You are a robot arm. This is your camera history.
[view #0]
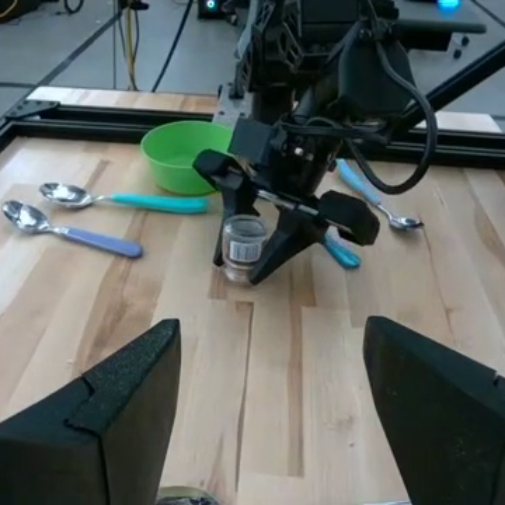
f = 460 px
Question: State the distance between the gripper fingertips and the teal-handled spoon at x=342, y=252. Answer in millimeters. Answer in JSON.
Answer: {"result_mm": 371}

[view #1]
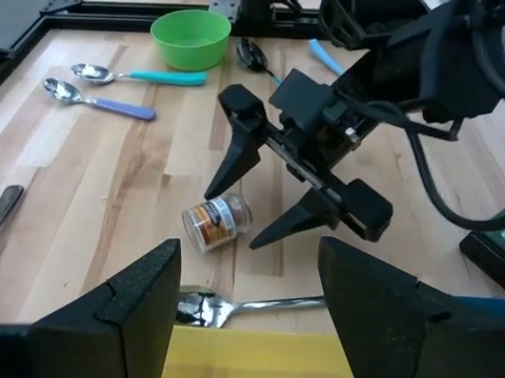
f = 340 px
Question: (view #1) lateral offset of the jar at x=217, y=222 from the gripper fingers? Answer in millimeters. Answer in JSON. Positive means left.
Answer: {"left_mm": 13}

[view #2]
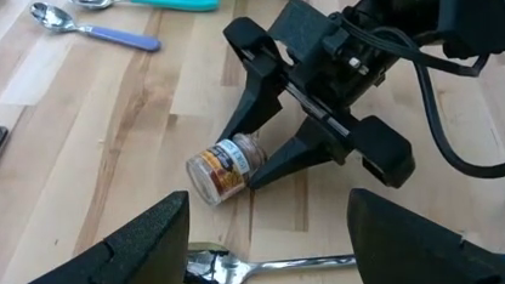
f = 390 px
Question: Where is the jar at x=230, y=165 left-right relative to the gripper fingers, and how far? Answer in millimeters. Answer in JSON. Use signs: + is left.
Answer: {"left_mm": 14}

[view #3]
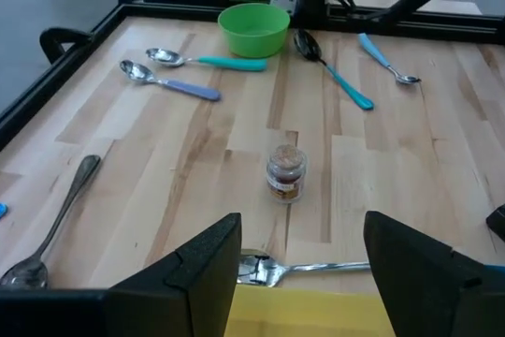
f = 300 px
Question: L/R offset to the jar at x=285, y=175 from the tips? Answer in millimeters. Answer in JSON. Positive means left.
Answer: {"left_mm": 2}

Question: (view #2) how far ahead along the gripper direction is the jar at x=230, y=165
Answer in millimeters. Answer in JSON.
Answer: {"result_mm": 172}

